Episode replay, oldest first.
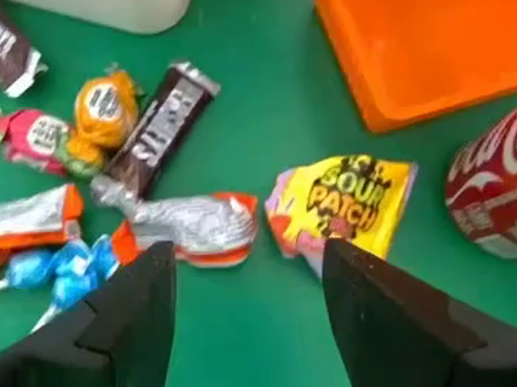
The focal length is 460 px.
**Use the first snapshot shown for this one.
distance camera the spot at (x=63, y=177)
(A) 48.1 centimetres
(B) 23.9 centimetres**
B

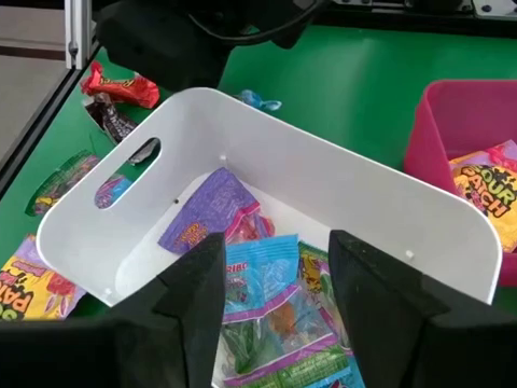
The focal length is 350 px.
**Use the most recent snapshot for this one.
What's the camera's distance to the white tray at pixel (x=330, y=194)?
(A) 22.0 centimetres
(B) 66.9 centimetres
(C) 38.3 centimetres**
A

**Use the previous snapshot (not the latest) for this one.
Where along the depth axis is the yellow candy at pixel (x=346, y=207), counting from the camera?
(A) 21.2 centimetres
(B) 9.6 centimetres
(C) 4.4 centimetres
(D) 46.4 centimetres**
A

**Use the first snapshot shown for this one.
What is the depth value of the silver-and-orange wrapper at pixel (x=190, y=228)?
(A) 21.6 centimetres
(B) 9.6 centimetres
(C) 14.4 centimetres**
A

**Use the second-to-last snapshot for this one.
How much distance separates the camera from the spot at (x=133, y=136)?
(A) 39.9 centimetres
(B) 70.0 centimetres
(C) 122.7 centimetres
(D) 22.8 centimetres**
D

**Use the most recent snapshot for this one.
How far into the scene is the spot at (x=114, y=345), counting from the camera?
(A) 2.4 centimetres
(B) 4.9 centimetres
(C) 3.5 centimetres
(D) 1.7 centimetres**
C

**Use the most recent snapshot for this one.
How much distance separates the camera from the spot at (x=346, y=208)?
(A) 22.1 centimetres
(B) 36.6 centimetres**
A

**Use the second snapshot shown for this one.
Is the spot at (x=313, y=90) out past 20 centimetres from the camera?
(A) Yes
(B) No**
A

